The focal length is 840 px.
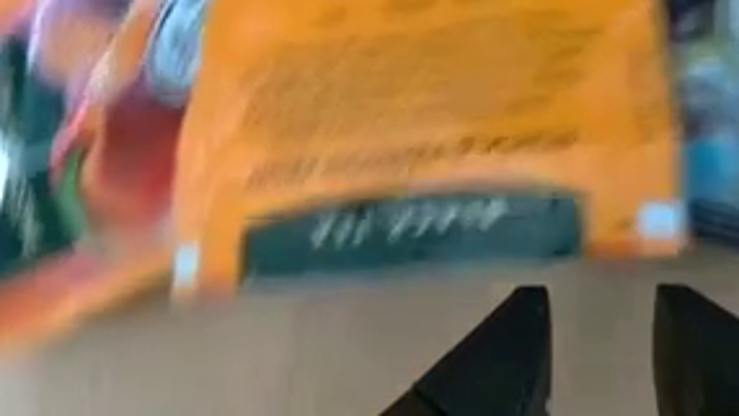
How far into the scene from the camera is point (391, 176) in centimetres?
11.2

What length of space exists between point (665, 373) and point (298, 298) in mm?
68

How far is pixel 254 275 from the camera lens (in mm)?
117

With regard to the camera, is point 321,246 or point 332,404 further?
point 332,404

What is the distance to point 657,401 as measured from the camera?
0.281 ft

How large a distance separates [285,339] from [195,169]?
0.03 meters

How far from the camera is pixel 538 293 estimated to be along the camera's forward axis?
9.9 centimetres

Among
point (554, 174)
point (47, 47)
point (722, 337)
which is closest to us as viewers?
point (722, 337)

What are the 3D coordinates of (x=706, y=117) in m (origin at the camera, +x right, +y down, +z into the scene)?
(0.048, -0.013, 0.112)

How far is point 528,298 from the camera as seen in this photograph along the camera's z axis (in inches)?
3.88

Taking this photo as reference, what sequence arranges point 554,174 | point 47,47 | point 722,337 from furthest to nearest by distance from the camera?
point 47,47 > point 554,174 > point 722,337

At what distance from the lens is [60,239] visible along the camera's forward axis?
151 millimetres

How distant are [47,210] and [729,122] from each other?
11.3 centimetres

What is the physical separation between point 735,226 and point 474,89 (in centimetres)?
4.0

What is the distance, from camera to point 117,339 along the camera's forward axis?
0.487ft

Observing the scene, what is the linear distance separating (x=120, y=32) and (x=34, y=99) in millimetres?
20

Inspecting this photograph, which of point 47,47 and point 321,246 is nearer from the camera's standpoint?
point 321,246

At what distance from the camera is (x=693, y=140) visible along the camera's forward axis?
0.11 meters

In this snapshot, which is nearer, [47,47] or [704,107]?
[704,107]

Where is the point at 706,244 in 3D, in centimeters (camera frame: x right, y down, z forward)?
(4.9, 0.5, 11.6)

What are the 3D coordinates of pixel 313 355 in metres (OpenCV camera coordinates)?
(-0.008, 0.023, 0.136)

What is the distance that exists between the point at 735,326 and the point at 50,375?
0.12 metres

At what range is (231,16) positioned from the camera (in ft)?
0.43
